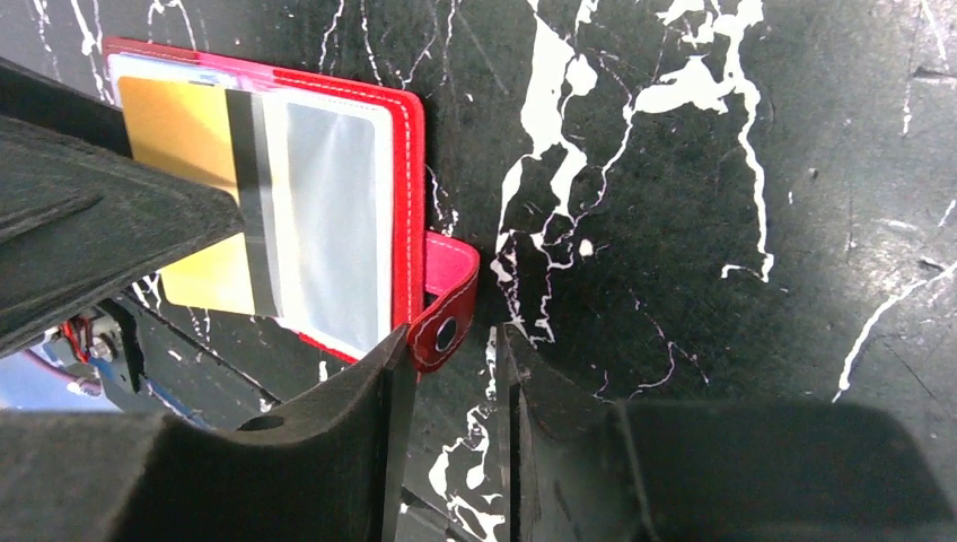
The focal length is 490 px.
From the fingertips, the distance to the card holder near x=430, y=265 comes to 0.024 m.
